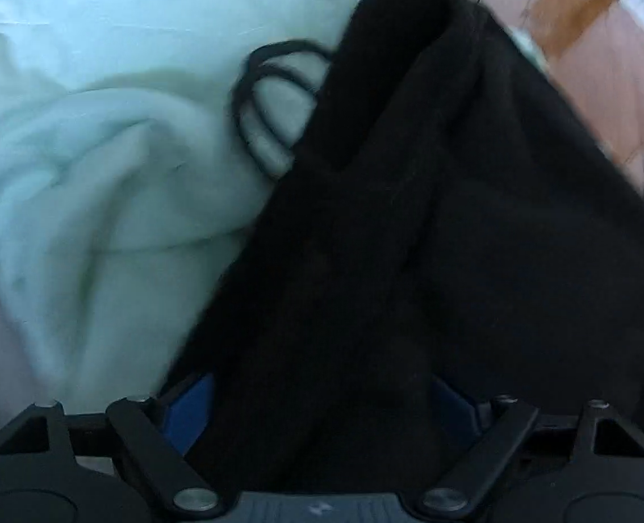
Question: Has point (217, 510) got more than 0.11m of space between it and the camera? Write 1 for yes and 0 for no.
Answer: 0

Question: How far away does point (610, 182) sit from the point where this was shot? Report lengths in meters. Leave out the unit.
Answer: 0.198

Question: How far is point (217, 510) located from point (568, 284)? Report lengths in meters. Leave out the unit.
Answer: 0.186

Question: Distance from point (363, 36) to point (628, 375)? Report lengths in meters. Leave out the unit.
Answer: 0.214

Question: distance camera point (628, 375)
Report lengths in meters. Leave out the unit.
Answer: 0.172

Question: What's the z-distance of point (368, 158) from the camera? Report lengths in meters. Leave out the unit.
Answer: 0.176

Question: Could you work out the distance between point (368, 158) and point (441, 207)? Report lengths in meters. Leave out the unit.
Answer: 0.044

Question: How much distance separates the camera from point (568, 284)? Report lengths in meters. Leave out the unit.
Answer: 0.181

